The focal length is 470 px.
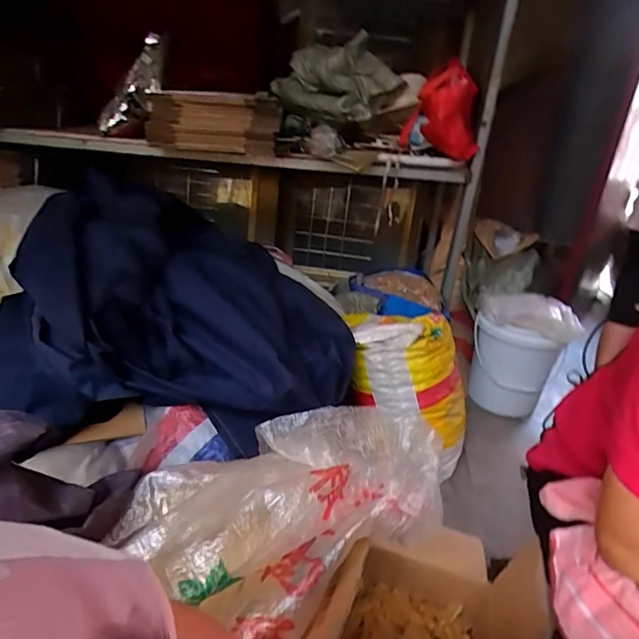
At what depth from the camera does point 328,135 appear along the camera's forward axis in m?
1.466

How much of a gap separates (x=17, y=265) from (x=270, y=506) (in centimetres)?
83.8

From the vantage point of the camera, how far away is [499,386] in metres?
1.532

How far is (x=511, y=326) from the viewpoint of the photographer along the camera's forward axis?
1.425m

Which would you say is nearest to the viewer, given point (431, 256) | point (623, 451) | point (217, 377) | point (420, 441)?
point (623, 451)

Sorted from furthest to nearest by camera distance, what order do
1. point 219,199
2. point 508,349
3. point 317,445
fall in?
1. point 219,199
2. point 508,349
3. point 317,445

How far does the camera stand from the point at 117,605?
213mm

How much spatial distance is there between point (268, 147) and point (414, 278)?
67.7 centimetres

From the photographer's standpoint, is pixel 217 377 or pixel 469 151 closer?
pixel 217 377

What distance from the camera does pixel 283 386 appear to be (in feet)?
3.510

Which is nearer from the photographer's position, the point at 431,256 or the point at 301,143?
the point at 301,143

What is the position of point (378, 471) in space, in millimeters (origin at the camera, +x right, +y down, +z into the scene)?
(102, 265, 820)

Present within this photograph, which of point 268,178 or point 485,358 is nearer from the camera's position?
point 485,358

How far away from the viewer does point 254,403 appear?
1079 mm

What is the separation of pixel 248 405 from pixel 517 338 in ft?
2.820

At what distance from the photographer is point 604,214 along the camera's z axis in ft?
6.430

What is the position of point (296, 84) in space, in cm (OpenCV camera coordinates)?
(-7.9, -81.8, 164.0)

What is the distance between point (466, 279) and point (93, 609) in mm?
2049

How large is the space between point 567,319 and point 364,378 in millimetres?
683

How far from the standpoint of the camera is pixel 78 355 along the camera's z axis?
1.015 metres

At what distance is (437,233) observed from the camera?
212.4cm

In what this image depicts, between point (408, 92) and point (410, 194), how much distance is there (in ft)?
2.485

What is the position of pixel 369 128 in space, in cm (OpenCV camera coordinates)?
(16.5, -63.4, 156.1)
